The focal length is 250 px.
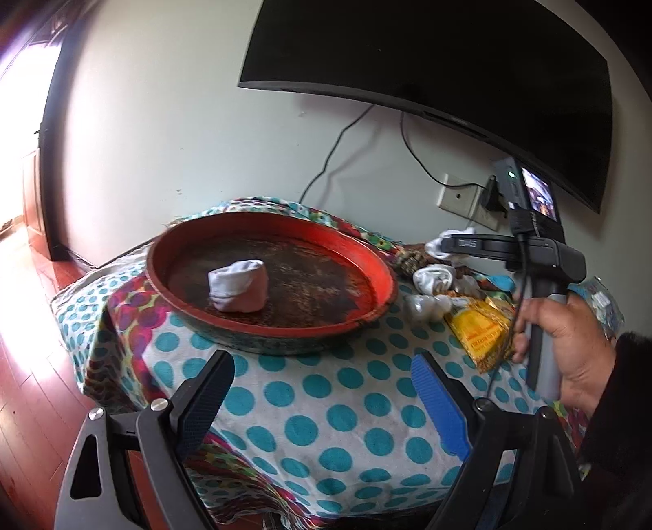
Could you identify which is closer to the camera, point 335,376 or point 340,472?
point 340,472

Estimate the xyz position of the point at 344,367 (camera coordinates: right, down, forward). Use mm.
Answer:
(20, 79, 219)

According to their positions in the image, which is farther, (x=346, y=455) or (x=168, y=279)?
(x=168, y=279)

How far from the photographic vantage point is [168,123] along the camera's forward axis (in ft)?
1.884

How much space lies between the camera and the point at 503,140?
1.141 feet

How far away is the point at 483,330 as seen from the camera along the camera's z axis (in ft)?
0.888

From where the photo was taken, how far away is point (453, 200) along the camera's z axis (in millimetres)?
513

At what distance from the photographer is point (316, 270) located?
0.377 metres

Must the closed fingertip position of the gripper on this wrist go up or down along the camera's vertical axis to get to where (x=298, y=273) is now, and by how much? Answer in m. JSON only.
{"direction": "up", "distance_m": 0.045}

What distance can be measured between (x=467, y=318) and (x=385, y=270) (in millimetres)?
134

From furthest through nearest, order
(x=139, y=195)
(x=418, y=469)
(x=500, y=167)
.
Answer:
(x=139, y=195), (x=500, y=167), (x=418, y=469)

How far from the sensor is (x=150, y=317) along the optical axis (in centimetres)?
21.1

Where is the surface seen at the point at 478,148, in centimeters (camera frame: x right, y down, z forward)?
(36.8, -31.1, 44.5)

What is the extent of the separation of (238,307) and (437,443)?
22.5 cm

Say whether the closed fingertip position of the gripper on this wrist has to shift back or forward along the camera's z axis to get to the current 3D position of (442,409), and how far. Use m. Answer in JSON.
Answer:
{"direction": "back", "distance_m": 0.053}

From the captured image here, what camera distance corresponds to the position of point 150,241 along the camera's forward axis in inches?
25.08

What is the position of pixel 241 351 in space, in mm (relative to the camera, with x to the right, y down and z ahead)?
(-72, 63, 208)

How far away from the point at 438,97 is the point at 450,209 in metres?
0.267

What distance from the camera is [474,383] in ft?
0.737

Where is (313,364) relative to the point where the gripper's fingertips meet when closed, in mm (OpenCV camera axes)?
(-7, 40, 85)

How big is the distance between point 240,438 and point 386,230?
547 millimetres

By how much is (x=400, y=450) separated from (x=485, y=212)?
0.568 meters

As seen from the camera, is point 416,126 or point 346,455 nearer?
point 346,455

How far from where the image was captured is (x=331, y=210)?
60.3 cm

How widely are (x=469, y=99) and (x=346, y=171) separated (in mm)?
334

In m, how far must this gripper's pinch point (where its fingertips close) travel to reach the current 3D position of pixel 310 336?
0.063

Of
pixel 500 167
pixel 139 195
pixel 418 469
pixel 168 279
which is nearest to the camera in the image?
pixel 418 469
